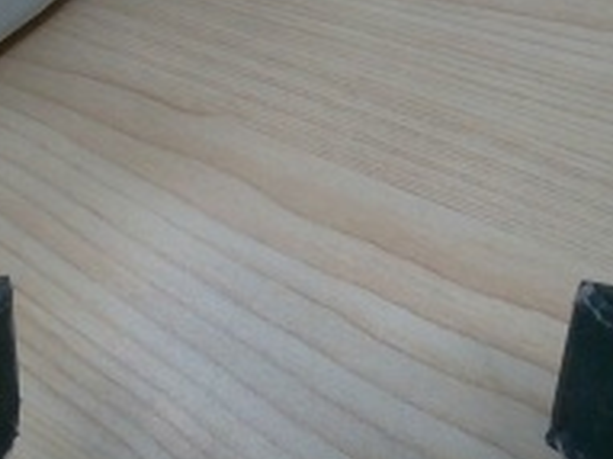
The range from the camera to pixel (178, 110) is 18.8 cm.
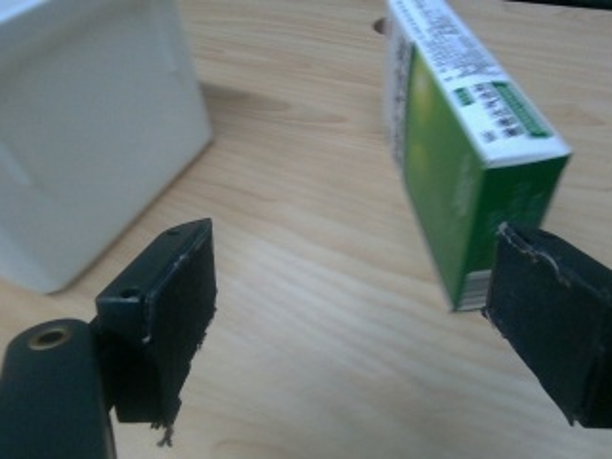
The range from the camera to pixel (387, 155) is 27.9 cm.
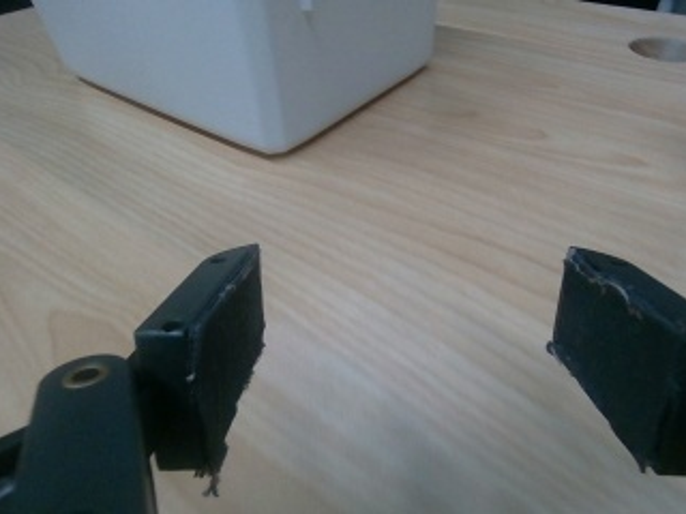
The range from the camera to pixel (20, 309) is 17.9 cm.
